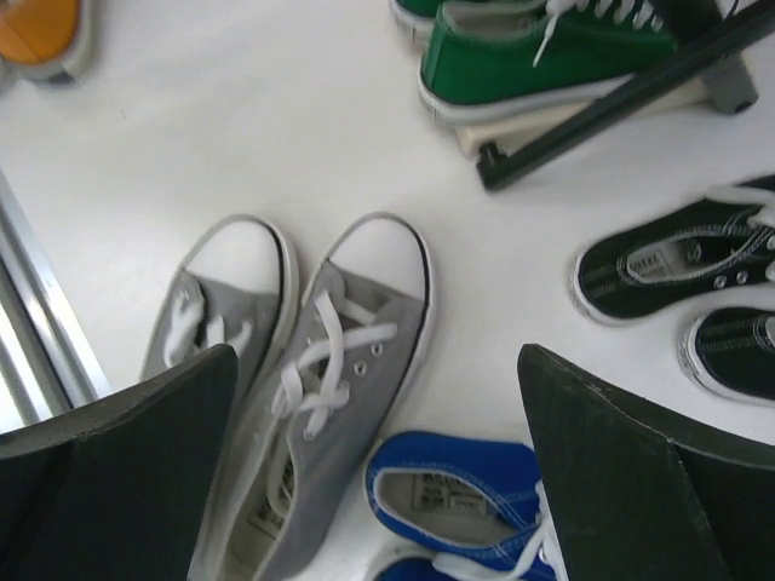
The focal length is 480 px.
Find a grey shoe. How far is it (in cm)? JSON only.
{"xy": [308, 429], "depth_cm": 25.9}
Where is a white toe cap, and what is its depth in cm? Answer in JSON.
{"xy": [380, 251], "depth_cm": 31.7}
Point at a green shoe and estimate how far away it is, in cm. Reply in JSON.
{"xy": [499, 61], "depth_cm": 31.2}
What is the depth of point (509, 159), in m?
0.344
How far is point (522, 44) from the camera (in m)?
0.307
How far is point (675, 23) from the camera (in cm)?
25.5
